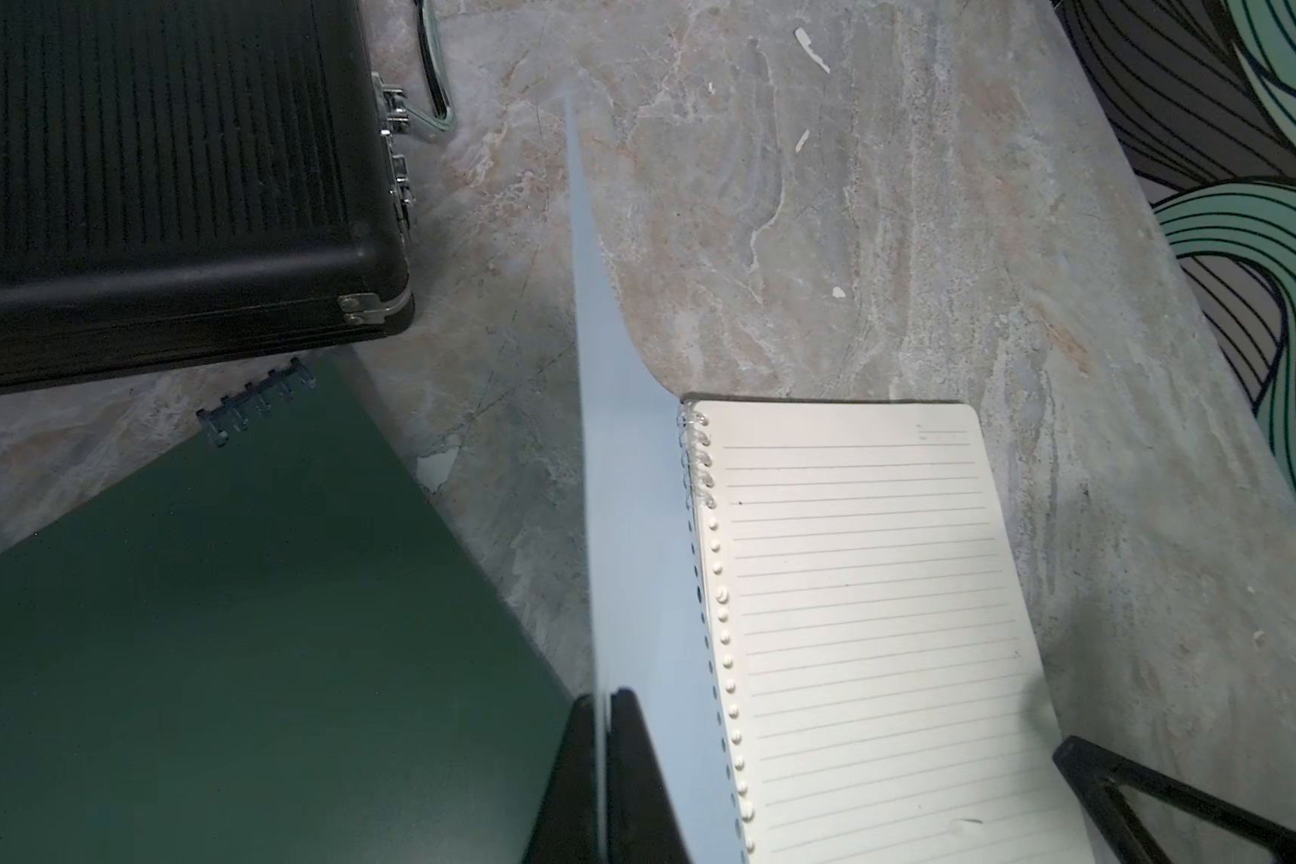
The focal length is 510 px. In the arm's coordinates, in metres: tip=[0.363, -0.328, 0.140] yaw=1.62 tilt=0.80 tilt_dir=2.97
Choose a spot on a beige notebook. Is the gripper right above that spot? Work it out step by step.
Beige notebook: at (892, 730)
Where the gripper would land: (540, 643)
Error right in the picture: about 0.164 m
Error up in the picture: about -0.039 m
Picture right, in the arm's axes = (cos(yaw), sin(yaw)) = (cos(1.62), sin(1.62)) = (-0.049, 0.999)
Picture up, in the arm's axes = (-sin(yaw), cos(yaw)) = (-0.999, -0.049)
Move = error right * picture right + error up * picture up = 0.164 * (-0.049, 0.999) + (-0.039) * (-0.999, -0.049) = (0.031, 0.166) m
Goal = tip + move = (0.363, -0.328) + (0.031, 0.166) = (0.394, -0.162) m
Distance to move = sqrt(0.031^2 + 0.166^2) = 0.169 m
Lined up (within 0.02 m)? 0.169 >= 0.02, so no
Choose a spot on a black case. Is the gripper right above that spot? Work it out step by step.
Black case: at (146, 196)
Where the gripper would land: (540, 643)
Error right in the picture: about -0.142 m
Error up in the picture: about 0.137 m
Picture right, in the arm's axes = (cos(yaw), sin(yaw)) = (cos(1.62), sin(1.62)) = (-0.049, 0.999)
Picture up, in the arm's axes = (-sin(yaw), cos(yaw)) = (-0.999, -0.049)
Move = error right * picture right + error up * picture up = -0.142 * (-0.049, 0.999) + 0.137 * (-0.999, -0.049) = (-0.130, -0.149) m
Goal = tip + move = (0.363, -0.328) + (-0.130, -0.149) = (0.233, -0.477) m
Distance to move = sqrt((-0.130)^2 + (-0.149)^2) = 0.198 m
Lined up (within 0.02 m)? 0.198 >= 0.02, so no
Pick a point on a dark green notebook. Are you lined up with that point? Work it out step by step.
Dark green notebook: at (241, 671)
Where the gripper would land: (540, 643)
Error right in the picture: about -0.110 m
Error up in the picture: about -0.007 m
Picture right, in the arm's axes = (cos(yaw), sin(yaw)) = (cos(1.62), sin(1.62)) = (-0.049, 0.999)
Picture up, in the arm's axes = (-sin(yaw), cos(yaw)) = (-0.999, -0.049)
Move = error right * picture right + error up * picture up = -0.110 * (-0.049, 0.999) + (-0.007) * (-0.999, -0.049) = (0.012, -0.110) m
Goal = tip + move = (0.363, -0.328) + (0.012, -0.110) = (0.375, -0.438) m
Distance to move = sqrt(0.012^2 + (-0.110)^2) = 0.111 m
Lined up (within 0.02 m)? 0.111 >= 0.02, so no
